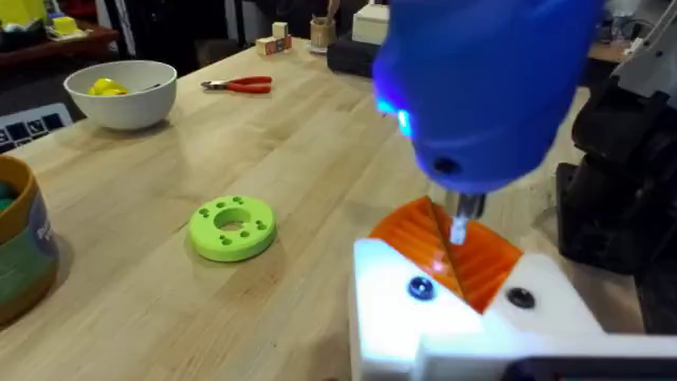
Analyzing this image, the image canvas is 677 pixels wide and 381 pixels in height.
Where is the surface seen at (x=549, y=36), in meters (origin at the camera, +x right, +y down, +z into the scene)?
(0.040, -0.030, 0.072)

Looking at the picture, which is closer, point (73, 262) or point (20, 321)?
point (20, 321)

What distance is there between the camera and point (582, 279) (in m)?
0.386

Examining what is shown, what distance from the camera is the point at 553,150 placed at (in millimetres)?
601

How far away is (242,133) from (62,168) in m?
0.241

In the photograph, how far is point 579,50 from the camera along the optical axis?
0.077 meters

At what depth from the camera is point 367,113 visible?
0.681 metres

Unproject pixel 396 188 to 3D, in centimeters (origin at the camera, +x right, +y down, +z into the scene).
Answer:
(7.8, -0.7, 49.8)

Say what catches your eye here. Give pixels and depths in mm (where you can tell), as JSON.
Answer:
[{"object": "flat green disc", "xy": [234, 227], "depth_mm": 420}, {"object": "bucket", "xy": [21, 249], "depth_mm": 301}, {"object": "white bowl", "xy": [120, 93]}, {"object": "white holder", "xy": [465, 319]}, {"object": "screwdriver", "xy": [481, 89], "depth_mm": 78}]

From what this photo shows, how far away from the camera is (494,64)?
0.244 feet

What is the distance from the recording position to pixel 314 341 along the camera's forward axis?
0.318 meters

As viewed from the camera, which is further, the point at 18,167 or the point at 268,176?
the point at 268,176

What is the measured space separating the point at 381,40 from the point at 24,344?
0.768 metres

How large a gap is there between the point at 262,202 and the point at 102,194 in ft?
0.670

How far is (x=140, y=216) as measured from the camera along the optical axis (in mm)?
435

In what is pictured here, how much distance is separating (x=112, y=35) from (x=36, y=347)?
4.759ft

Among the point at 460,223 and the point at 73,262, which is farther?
the point at 73,262

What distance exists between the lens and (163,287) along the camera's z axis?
1.164 ft
